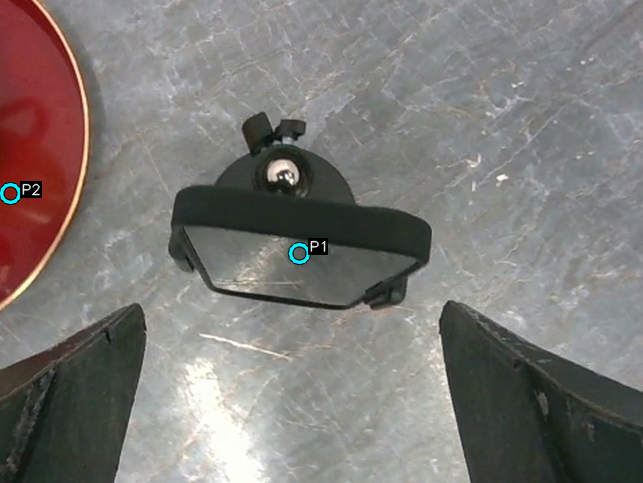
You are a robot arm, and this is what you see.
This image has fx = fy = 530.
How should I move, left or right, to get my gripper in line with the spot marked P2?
left

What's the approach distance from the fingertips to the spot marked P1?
2.3 cm

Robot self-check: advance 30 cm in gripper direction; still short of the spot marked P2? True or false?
false

